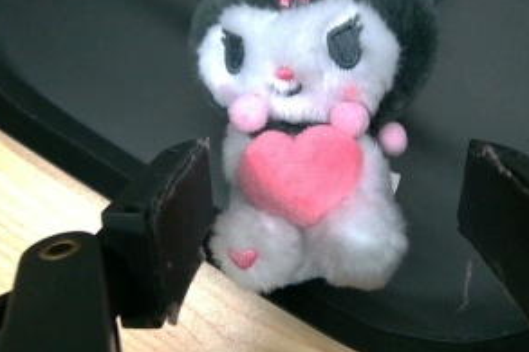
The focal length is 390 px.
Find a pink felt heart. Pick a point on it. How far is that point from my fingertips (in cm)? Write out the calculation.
Where the fingertips would meet: pixel (335, 174), depth ≈ 11.2 cm
Pink felt heart: pixel (298, 174), depth ≈ 9.6 cm
Ahead = object depth - fingertip depth = 9.6 - 11.2 = -1.6 cm
Right of the fingertips ≈ -1.0 cm
Down from the fingertips ≈ -0.1 cm
Straight-line distance = √(ahead² + right² + down²) = √((-1.6)² + (-1.0)² + (-0.1)²) = 1.9 cm
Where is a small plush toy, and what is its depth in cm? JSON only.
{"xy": [315, 27], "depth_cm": 10.5}
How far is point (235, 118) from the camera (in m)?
0.107
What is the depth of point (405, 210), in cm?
14.8
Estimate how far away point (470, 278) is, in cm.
14.4
